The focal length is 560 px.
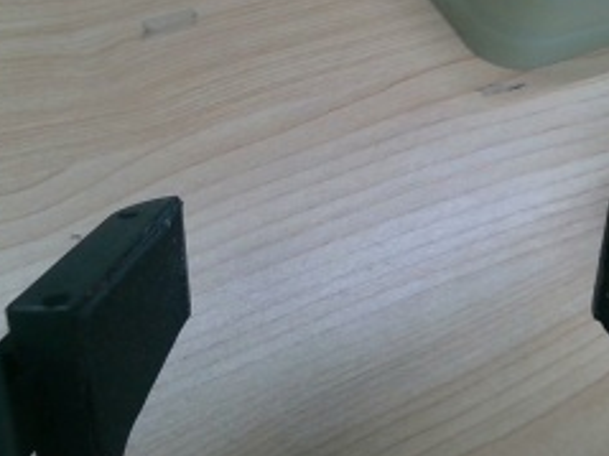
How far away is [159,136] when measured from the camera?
180 millimetres

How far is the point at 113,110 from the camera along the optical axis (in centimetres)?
18.5

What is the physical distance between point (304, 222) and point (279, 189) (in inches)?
0.55

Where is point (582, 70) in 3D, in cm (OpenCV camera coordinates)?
(10.6, -6.0, 20.0)

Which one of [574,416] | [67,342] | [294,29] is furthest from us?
[294,29]

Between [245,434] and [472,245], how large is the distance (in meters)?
0.082

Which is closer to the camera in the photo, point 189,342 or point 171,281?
point 171,281

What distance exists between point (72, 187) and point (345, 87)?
0.094m

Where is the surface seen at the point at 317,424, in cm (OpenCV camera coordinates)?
(0.3, 4.7, 13.6)

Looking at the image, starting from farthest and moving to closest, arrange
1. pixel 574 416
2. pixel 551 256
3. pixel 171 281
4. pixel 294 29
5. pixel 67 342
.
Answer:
1. pixel 294 29
2. pixel 551 256
3. pixel 574 416
4. pixel 171 281
5. pixel 67 342

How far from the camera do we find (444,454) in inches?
5.21

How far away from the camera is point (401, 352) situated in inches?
5.70

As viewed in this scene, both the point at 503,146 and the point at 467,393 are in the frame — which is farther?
the point at 503,146

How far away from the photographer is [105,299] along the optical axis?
7.0cm

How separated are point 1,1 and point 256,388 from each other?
177mm

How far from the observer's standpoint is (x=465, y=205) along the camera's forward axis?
169 millimetres

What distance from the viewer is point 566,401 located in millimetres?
139

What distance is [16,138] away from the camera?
178mm

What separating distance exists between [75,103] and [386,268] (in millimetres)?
116

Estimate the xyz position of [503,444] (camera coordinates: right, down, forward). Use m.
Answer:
(0.048, 0.052, 0.133)

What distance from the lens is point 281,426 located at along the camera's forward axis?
136 millimetres

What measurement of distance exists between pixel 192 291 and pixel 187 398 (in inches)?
1.11

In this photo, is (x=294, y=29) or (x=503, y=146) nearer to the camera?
(x=503, y=146)
